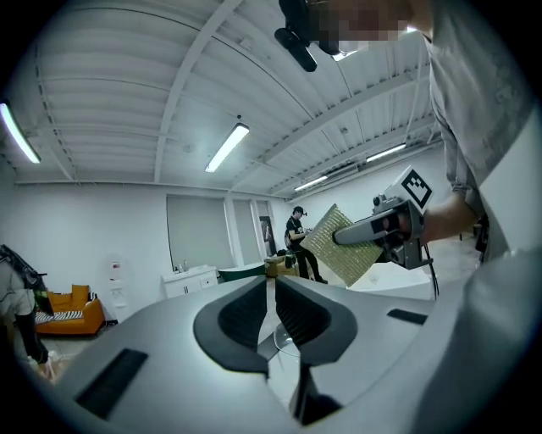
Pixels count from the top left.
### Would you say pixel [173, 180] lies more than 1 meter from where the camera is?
yes

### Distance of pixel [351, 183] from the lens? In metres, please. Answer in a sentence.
I'd estimate 4.36 meters.

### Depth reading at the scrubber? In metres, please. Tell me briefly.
0.18 meters or so.

